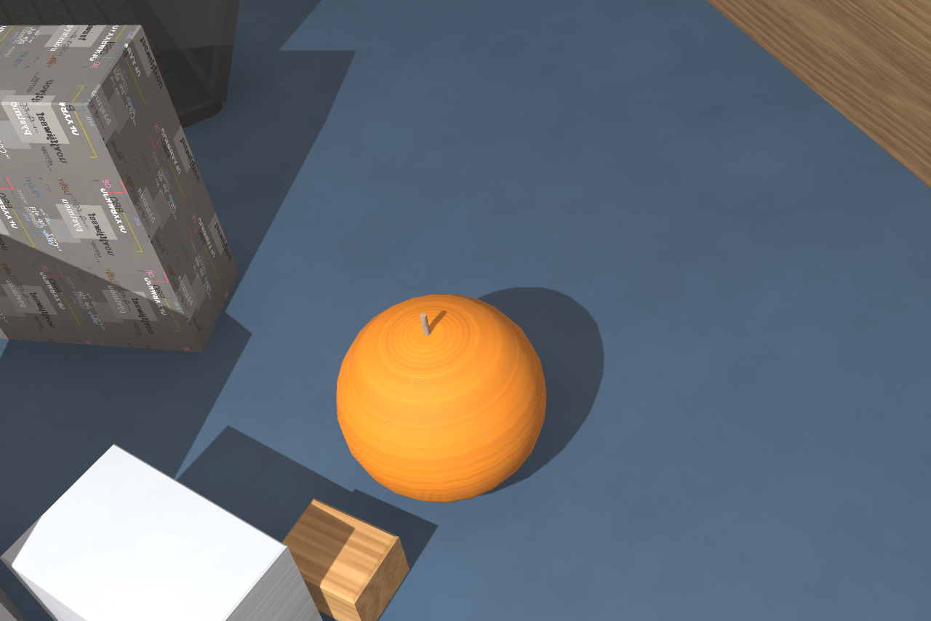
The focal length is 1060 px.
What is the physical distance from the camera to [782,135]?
0.565m

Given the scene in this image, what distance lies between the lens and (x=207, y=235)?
0.507 meters

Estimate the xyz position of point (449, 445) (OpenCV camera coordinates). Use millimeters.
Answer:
(-6, 49, 385)

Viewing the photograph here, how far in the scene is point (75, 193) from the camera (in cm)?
44.1

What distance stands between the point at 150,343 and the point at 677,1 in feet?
1.259

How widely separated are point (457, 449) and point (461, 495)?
28 millimetres

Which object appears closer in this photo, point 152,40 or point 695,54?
point 695,54

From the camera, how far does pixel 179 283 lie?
1.581ft

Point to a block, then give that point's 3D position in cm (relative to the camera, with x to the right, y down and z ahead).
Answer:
[346,562], at (-4.4, 9.3, 39.1)

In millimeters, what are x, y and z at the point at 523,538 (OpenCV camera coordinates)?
(23, 90, 420)

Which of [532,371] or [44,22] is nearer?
[532,371]

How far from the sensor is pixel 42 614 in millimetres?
423

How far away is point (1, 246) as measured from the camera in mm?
476

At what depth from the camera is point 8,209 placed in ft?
1.496

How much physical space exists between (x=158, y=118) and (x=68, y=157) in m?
0.046

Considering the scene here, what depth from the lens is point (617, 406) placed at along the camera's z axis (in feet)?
1.502

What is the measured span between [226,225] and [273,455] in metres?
0.160

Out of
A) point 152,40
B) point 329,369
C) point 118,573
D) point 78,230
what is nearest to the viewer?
point 118,573
